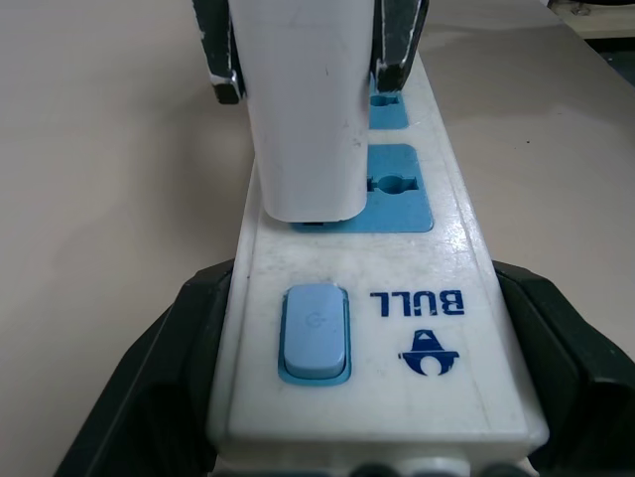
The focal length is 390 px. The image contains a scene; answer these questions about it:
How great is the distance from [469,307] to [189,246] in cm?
10.0

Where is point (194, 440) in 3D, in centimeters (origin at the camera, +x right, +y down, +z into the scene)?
(-2.0, 3.3, 6.5)

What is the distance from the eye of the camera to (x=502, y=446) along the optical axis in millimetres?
64

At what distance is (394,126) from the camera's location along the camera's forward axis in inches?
4.59

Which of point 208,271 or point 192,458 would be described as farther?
point 208,271

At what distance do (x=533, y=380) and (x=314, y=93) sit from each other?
0.209 ft

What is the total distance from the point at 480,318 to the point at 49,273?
0.138 meters

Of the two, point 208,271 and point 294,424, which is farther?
point 208,271

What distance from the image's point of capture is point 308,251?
8.6 centimetres

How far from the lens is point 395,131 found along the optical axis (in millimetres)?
115

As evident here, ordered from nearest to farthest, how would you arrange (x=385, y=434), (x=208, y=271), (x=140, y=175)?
(x=385, y=434)
(x=208, y=271)
(x=140, y=175)

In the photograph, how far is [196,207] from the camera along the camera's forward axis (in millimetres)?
154

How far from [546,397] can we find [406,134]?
0.250 ft

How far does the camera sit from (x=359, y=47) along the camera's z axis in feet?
0.209

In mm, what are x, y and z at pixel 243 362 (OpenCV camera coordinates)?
(-13, 22, 70)

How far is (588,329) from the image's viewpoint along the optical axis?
65mm

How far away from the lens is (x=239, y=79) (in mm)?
68

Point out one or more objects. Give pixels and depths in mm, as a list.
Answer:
- power strip [436, 257]: 85 mm
